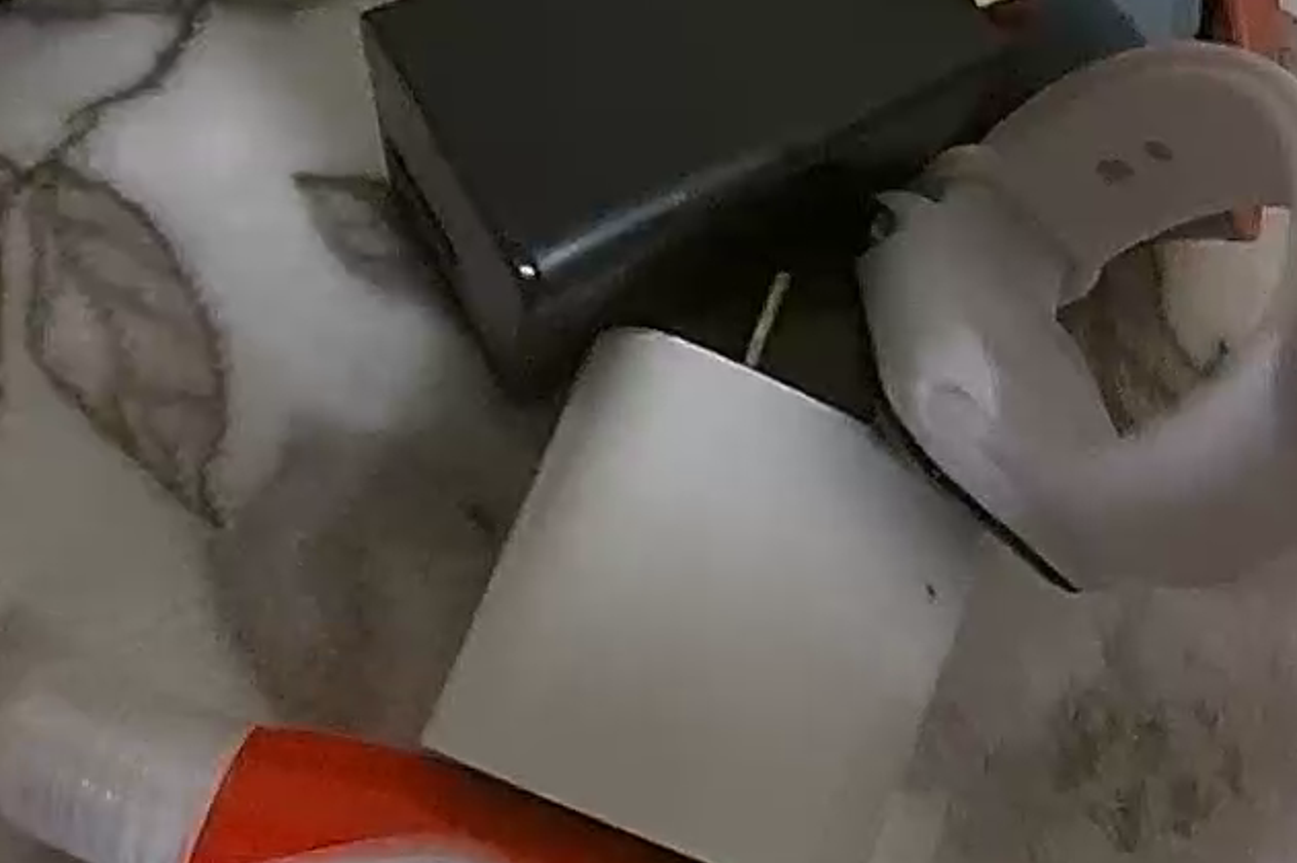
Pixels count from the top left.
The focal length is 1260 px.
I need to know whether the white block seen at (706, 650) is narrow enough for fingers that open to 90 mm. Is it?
yes

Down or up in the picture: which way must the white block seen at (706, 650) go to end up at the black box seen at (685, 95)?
up

